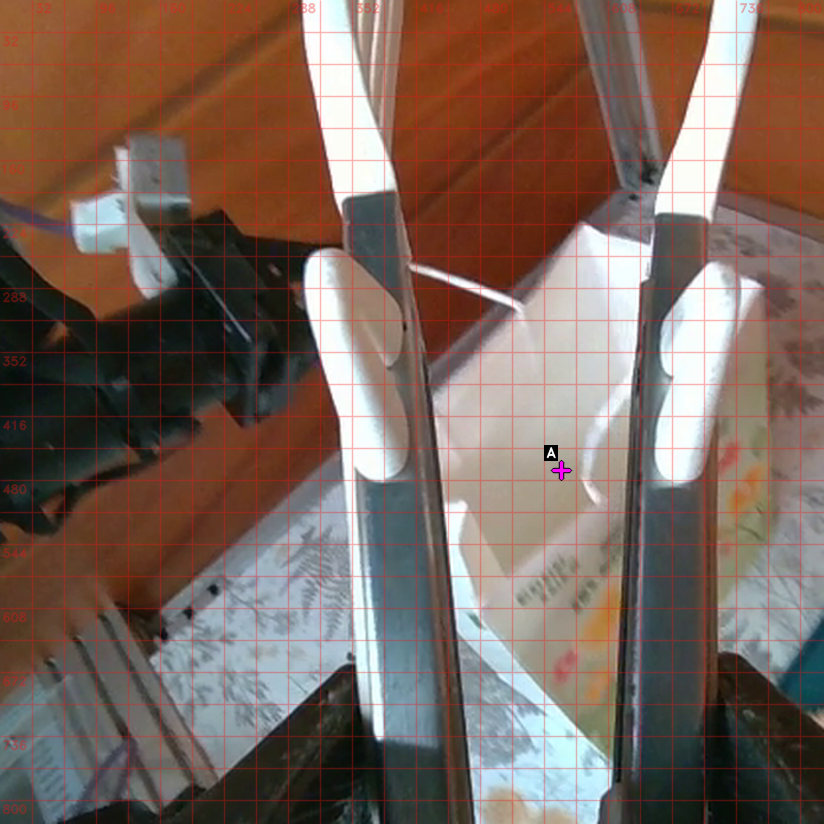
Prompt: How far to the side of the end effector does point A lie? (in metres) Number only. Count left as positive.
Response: -0.021

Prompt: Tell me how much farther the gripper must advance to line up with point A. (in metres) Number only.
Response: 0.367

